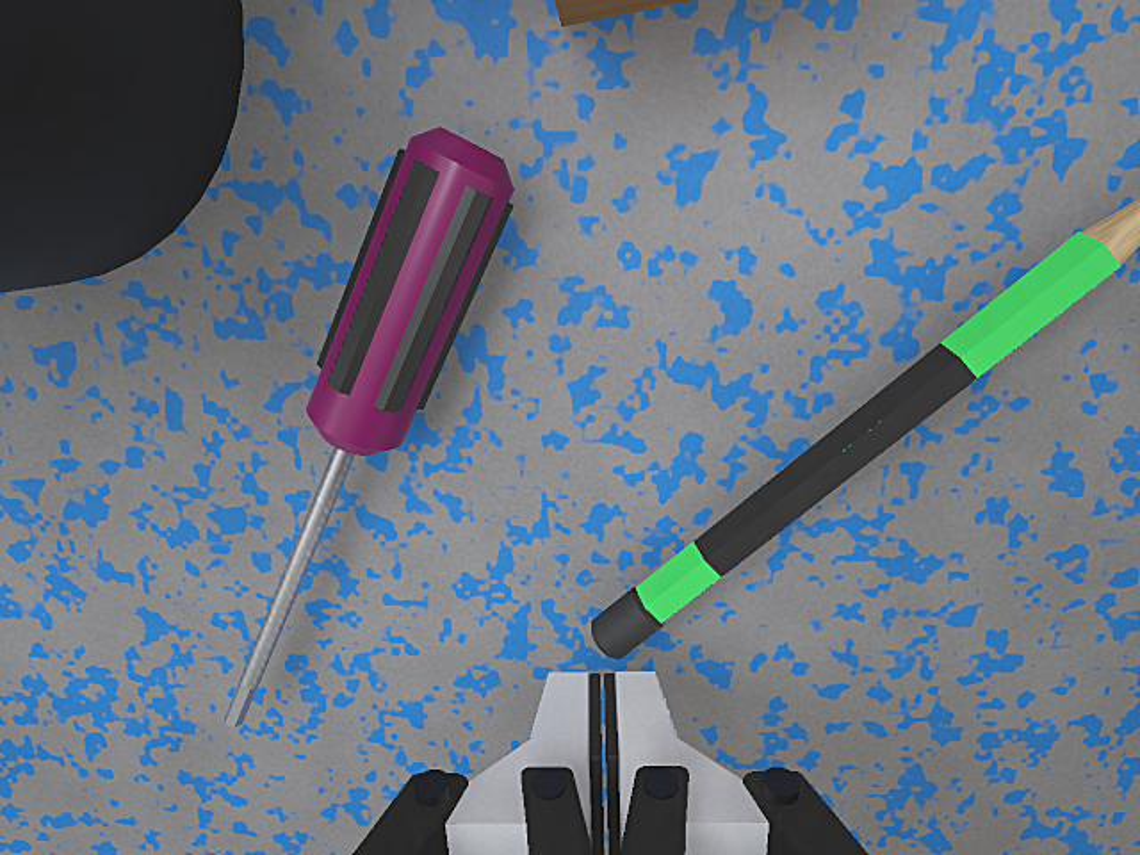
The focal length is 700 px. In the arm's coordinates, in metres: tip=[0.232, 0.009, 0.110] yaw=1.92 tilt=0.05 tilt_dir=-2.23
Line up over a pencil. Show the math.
Pencil: at (873, 428)
Spot straight below the gripper: (604, 666)
Error right in the picture ≈ 0.042 m
Error up in the picture ≈ 0.049 m
Picture right, in the arm's axes = (cos(yaw), sin(yaw)) = (cos(1.92), sin(1.92)) = (-0.342, 0.940)
Picture up, in the arm's axes = (-sin(yaw), cos(yaw)) = (-0.940, -0.342)
Move = error right × picture right + error up × picture up = 0.042 × (-0.342, 0.940) + 0.049 × (-0.940, -0.342) = (-0.060, 0.023) m
Goal = tip + move = (0.232, 0.009) + (-0.060, 0.023) = (0.172, 0.032) m
Length of the move = √((-0.060)² + 0.023²) = 0.064 m
Lined up before moving (within 0.02 m)? 0.064 ≥ 0.02, so no
